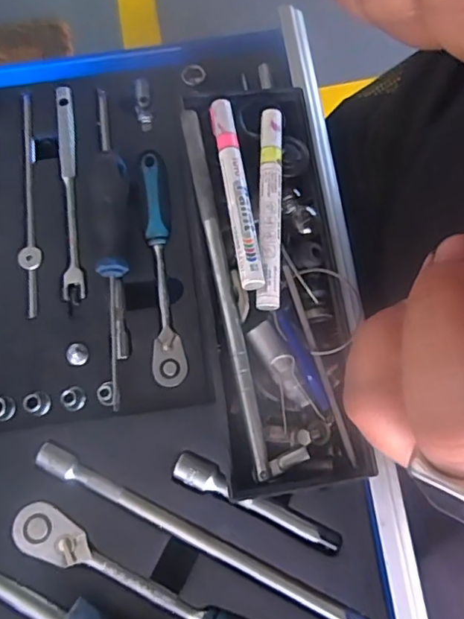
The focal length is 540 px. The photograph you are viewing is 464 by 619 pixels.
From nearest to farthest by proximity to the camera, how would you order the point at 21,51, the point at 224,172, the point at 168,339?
1. the point at 224,172
2. the point at 168,339
3. the point at 21,51

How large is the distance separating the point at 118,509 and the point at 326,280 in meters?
0.213

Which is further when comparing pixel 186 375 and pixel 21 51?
pixel 21 51

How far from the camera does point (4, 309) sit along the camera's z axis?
42.1 cm

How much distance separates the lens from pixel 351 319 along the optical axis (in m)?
0.355

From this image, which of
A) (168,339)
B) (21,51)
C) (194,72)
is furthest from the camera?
(21,51)

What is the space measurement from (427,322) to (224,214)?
292mm

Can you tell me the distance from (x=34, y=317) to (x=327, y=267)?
0.223 metres

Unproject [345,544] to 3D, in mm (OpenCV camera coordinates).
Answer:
(78, 158, 367)

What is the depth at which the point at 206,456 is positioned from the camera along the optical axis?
1.262 ft

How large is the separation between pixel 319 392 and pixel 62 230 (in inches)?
9.41

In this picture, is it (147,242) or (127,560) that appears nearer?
(127,560)

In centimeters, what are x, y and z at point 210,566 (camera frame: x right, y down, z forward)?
(-1.2, 17.0, 36.9)

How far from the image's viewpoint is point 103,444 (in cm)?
39.1

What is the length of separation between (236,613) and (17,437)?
0.191m

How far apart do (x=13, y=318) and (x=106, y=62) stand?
0.223 meters

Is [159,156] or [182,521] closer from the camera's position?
[182,521]

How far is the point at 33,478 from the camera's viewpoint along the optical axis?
390 millimetres

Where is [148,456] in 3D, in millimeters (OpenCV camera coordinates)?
(-56, 102, 388)

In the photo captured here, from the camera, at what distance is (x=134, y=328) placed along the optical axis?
413 millimetres

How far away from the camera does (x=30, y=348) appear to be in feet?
1.351

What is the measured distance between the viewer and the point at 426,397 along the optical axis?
105mm

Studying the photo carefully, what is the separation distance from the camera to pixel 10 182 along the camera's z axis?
45.0cm
